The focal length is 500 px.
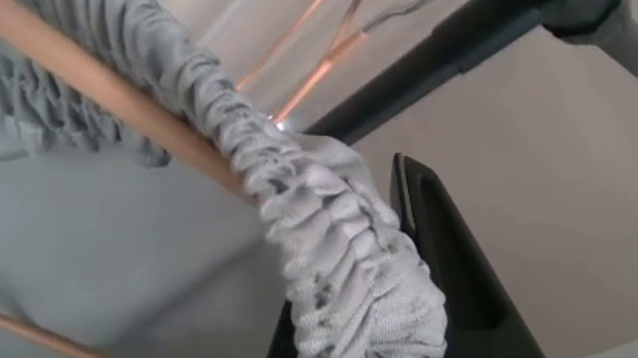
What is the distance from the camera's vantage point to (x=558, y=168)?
3.571 feet

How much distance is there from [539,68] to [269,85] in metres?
0.697

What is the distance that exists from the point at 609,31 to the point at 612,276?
98.0cm

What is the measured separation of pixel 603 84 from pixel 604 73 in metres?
0.023

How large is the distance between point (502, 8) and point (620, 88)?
39.30 inches

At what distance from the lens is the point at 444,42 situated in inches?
8.83

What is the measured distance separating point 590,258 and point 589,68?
41.0 cm

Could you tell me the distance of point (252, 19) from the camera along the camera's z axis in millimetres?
1151

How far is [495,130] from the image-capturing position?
1.179 metres

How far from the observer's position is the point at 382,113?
0.257 m

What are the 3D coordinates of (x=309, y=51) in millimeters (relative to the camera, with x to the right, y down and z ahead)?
(-22, -327, 1294)

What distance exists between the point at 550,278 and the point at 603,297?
0.363 ft

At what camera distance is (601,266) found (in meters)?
1.035

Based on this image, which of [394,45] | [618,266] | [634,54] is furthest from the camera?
[394,45]

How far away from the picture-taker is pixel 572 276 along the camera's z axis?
1.070m

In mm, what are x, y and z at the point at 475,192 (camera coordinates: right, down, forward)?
(381, 32, 1208)

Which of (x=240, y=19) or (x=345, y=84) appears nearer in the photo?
(x=240, y=19)

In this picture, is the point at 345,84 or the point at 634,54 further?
the point at 345,84

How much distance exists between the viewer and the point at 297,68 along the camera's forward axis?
134.6 cm

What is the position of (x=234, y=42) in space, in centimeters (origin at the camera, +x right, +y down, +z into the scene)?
(-20.1, -32.7, 120.9)

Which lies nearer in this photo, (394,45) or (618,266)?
(618,266)

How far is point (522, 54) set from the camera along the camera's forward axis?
1.139m

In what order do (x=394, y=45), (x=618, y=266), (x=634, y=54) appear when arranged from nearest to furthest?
(x=634, y=54)
(x=618, y=266)
(x=394, y=45)
